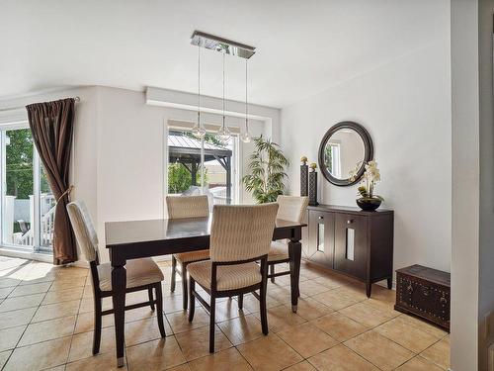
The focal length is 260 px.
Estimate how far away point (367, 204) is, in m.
2.795
